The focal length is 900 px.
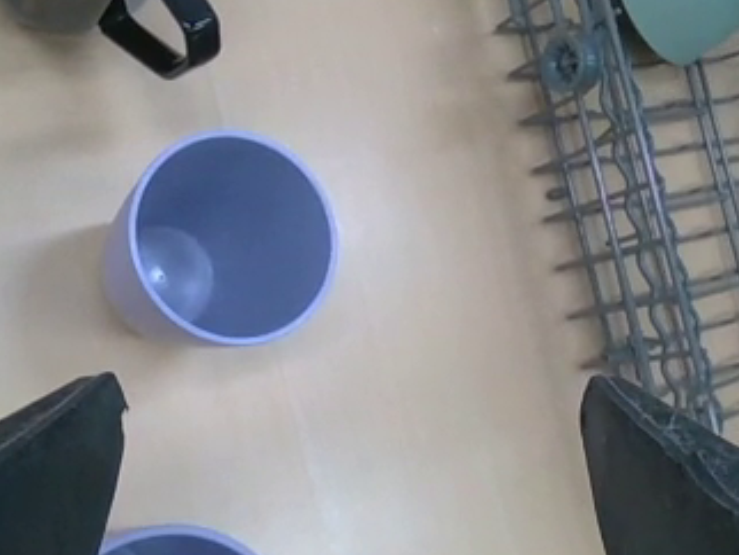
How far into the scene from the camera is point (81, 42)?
1.347ft

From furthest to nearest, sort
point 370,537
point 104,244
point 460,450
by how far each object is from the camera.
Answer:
point 460,450
point 370,537
point 104,244

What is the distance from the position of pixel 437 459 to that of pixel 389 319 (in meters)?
0.077

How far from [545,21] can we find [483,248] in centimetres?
15.2

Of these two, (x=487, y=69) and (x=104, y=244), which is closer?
(x=104, y=244)

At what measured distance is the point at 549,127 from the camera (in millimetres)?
533

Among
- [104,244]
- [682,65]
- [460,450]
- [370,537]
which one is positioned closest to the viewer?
[104,244]

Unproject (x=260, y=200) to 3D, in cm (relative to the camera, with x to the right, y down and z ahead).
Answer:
(-4.4, -3.1, 36.3)

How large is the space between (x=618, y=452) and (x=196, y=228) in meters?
0.302

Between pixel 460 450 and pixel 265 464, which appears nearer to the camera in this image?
pixel 265 464

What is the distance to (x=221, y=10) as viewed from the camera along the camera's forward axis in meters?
0.445

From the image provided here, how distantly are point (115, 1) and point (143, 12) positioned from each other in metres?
0.066

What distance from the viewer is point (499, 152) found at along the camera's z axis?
513mm

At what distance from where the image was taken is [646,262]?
550 millimetres

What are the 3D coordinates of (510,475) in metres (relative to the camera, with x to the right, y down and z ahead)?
(0.077, 0.108, 0.484)

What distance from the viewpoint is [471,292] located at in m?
0.490

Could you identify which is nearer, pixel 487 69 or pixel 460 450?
pixel 460 450

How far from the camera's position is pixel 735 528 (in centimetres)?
8.7

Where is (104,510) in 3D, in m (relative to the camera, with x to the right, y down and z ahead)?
(-0.043, 0.037, 0.144)

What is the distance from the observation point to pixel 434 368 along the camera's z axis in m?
0.472

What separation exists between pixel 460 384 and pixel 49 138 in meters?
0.236

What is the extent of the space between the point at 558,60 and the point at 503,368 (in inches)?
6.51

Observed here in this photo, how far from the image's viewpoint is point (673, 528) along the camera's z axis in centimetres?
10.6
